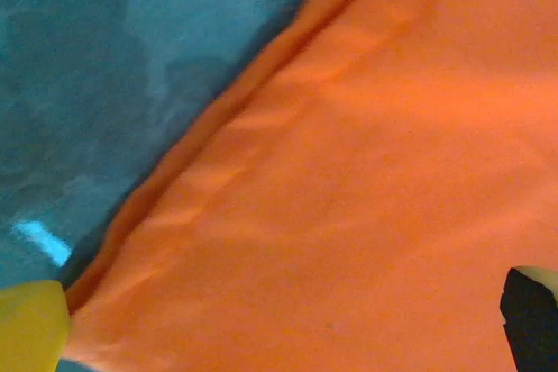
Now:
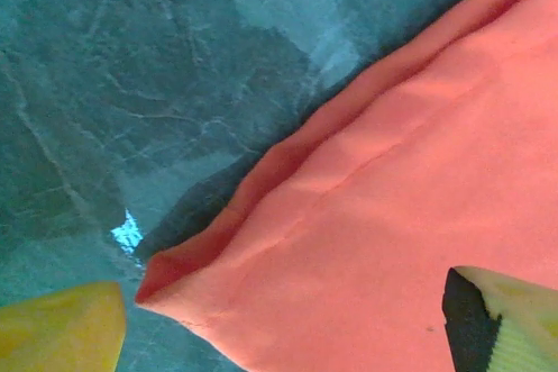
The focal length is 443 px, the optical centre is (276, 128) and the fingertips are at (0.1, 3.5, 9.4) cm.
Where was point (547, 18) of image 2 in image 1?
[339, 48]
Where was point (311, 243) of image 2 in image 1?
[184, 270]
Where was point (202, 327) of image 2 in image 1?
[95, 362]
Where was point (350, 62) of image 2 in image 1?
[187, 110]
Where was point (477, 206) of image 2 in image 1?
[337, 211]
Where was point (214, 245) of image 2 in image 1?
[90, 287]
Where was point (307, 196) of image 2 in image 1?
[169, 230]
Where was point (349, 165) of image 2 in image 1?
[202, 197]
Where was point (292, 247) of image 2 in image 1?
[166, 277]
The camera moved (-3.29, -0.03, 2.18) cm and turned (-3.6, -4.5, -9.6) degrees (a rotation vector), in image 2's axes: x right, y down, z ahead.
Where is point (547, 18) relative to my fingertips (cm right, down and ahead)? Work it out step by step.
Same point in image 1: (339, 48)
Lens distortion: small
With the camera's turn undone = (339, 48) rotated by (3.6, 4.5, 9.6) degrees = (391, 33)
Shift in x = 391 - 547 = -156 px
Pixels from centre = 391 - 276 = 115 px
Depth = (focal length * move right - pixels from centre * move ahead) / shift = (443 * (-3.29) - 115 * 2.18) / (-156) = (-1457.47 - 250.7) / (-156) = -1708.17 / (-156) = 10.9 cm
Right of the camera = (x - centre x) * depth / focal length = (547 - 276) * 10.9 / 443 = 6.7 cm
Down from the camera = (y - centre y) * depth / focal length = (18 - 128) * 10.9 / 443 = -2.7 cm
Offset = (right, down, depth) - fingertips = (6.7, -2.7, 10.9) - (0.1, 3.5, 9.4) = (6.6, -6.2, 1.5) cm
Would closing now pinch that exact spot? no
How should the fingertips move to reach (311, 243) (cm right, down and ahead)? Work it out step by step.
Same point in image 1: (184, 270)
Lens distortion: small
With the camera's turn undone = (184, 270) rotated by (3.6, 4.5, 9.6) degrees = (202, 224)
Shift in x = 202 - 311 = -109 px
Pixels from centre = 202 - 276 = -74 px
Depth = (focal length * move right - pixels from centre * move ahead) / shift = (443 * (-3.29) - (-74) * 2.18) / (-109) = (-1457.47 - (-161.32)) / (-109) = -1296.15 / (-109) = 11.9 cm
Right of the camera = (x - centre x) * depth / focal length = (311 - 276) * 11.9 / 443 = 0.9 cm
Down from the camera = (y - centre y) * depth / focal length = (243 - 128) * 11.9 / 443 = 3.1 cm
Offset = (right, down, depth) - fingertips = (0.9, 3.1, 11.9) - (0.1, 3.5, 9.4) = (0.8, -0.4, 2.5) cm
Would closing now pinch that exact spot? no
